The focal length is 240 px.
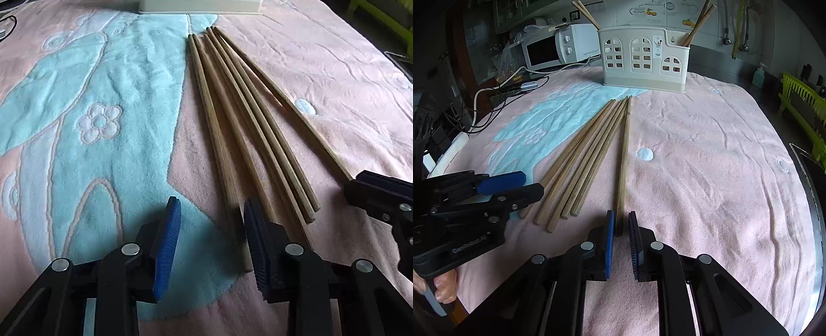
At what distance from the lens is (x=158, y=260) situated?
77 millimetres

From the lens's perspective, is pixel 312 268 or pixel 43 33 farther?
pixel 43 33

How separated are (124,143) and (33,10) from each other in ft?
1.47

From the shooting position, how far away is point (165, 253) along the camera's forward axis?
8.6cm

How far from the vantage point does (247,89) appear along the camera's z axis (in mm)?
190

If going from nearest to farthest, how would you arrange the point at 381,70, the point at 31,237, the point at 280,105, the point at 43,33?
the point at 31,237 → the point at 280,105 → the point at 43,33 → the point at 381,70

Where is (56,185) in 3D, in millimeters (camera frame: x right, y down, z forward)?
(-96, 14, 132)

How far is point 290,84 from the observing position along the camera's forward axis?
0.21m

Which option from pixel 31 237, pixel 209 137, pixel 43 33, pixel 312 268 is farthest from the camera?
pixel 43 33

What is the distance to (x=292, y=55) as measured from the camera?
0.24 meters

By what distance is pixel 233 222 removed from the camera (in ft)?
0.43

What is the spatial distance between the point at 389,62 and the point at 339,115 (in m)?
0.26

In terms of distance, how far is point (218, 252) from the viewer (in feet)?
0.40

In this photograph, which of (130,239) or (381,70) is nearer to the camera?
(130,239)

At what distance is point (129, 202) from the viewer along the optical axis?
132mm

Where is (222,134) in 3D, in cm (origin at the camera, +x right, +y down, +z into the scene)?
(1.1, -2.3, 16.5)

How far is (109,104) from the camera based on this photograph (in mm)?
174

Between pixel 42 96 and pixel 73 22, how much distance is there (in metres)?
0.18

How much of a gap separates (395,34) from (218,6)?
0.56 m

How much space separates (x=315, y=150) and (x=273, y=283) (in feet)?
0.41

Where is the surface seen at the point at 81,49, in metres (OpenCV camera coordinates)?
(-0.143, -0.130, 0.218)

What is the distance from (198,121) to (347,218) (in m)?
0.12

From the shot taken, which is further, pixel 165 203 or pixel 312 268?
pixel 165 203
